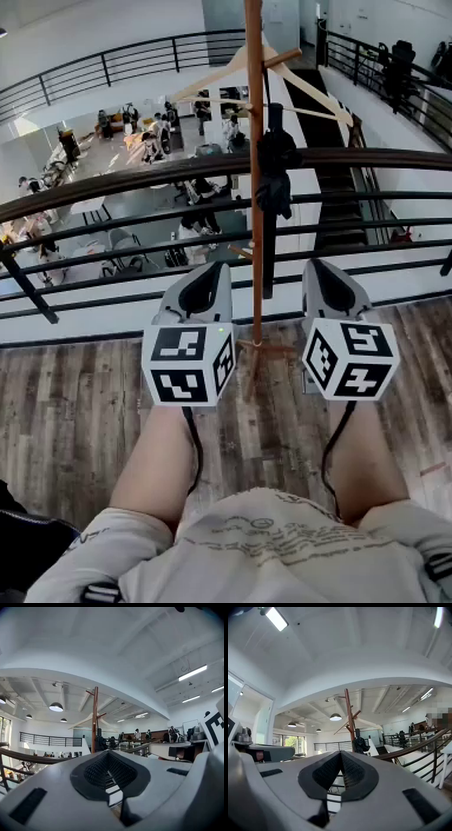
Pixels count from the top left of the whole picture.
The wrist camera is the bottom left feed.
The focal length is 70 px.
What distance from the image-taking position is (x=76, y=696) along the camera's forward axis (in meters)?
3.981

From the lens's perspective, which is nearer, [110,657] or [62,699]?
[110,657]

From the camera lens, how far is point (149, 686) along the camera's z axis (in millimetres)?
2928

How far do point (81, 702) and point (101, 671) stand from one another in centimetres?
410.7

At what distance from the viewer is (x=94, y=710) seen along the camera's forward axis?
545 millimetres

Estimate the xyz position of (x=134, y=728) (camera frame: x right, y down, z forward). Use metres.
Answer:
(2.609, 1.107, 7.616)

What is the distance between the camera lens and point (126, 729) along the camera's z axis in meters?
8.122

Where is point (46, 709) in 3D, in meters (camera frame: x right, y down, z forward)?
(-6.071, -0.885, 4.474)

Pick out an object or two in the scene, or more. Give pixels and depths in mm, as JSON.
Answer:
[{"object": "stand", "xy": [95, 716], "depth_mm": 533}]

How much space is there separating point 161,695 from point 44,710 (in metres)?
9.620

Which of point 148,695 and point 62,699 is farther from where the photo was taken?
point 62,699

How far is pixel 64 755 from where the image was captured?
579.0cm

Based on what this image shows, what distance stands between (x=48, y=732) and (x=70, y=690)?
4.580 meters

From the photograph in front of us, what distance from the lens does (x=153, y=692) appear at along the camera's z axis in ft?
10.093

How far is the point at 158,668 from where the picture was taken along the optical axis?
83.52 inches

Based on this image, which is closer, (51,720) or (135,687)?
(135,687)

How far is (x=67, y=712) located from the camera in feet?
18.804

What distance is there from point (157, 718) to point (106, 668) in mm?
6900
